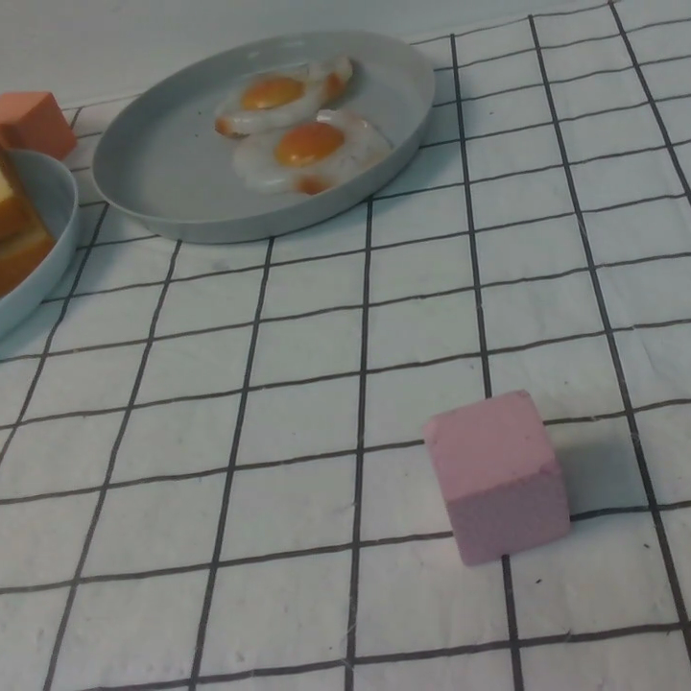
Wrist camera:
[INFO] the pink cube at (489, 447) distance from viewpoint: 0.254 metres.
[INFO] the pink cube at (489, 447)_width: 0.034 metres.
